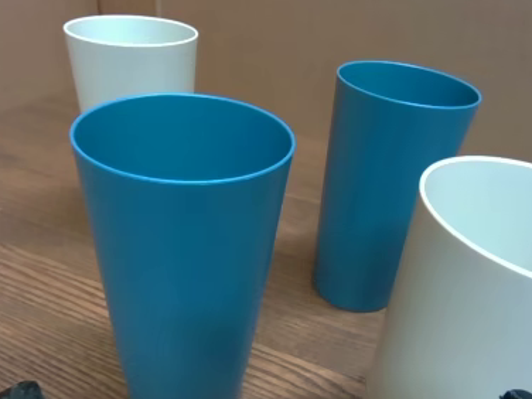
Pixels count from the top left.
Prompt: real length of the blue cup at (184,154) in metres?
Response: 0.164

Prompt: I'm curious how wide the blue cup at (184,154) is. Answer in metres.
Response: 0.073

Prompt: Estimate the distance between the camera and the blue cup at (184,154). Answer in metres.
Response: 0.236

